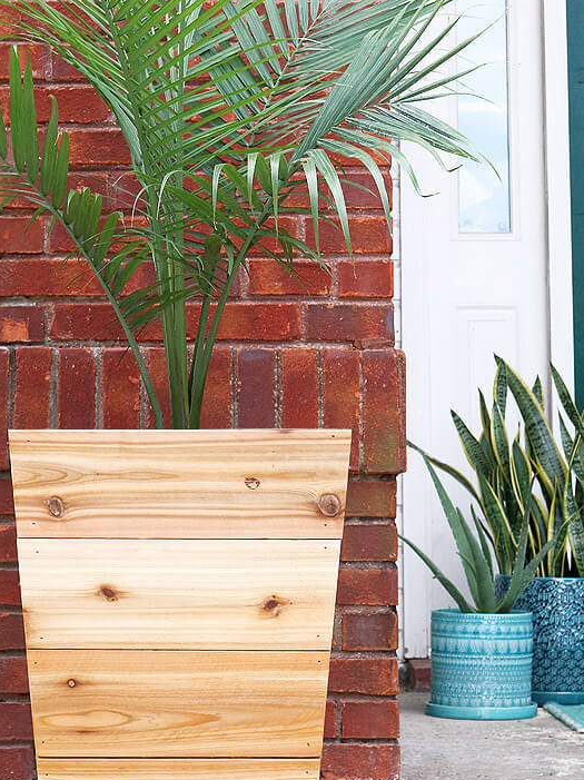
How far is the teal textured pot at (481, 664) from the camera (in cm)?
301.6
